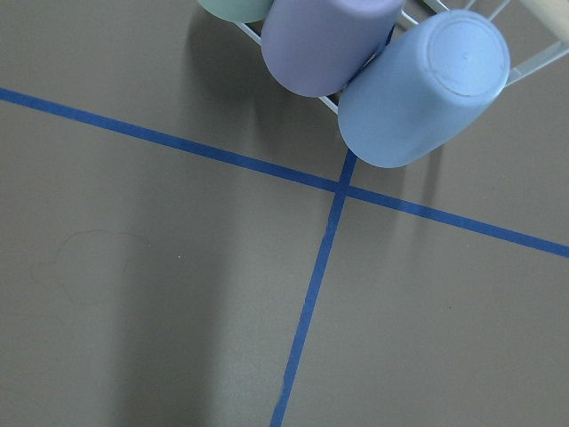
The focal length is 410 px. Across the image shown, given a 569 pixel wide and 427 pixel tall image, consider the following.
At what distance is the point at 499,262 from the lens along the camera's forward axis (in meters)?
0.38

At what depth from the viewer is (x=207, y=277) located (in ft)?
1.21

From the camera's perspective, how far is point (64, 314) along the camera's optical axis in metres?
0.36

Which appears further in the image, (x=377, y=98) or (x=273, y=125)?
(x=273, y=125)

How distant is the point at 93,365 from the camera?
36.6 cm

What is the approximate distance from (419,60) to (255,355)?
279 millimetres

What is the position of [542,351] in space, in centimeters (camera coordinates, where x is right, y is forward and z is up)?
(24.1, 38.1, -13.1)

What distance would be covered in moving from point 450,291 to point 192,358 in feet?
0.80

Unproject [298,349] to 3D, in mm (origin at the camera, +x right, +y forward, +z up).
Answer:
(12, 373, -125)

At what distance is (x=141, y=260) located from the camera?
1.195 ft

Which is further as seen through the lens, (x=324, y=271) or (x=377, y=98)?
(x=324, y=271)

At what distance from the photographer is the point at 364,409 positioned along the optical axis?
0.38 meters

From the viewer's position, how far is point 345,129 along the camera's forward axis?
0.29 m

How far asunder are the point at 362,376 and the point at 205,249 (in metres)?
0.18

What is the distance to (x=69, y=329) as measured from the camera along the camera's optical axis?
36.4 centimetres

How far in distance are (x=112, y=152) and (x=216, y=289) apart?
0.15 m

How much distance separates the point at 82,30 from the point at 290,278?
28.4 cm

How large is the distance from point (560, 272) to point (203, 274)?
1.080ft

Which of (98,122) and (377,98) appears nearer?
(377,98)

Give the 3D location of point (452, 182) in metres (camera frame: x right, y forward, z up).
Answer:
(0.152, 0.373, 0.027)

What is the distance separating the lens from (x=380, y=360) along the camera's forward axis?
37.6 centimetres
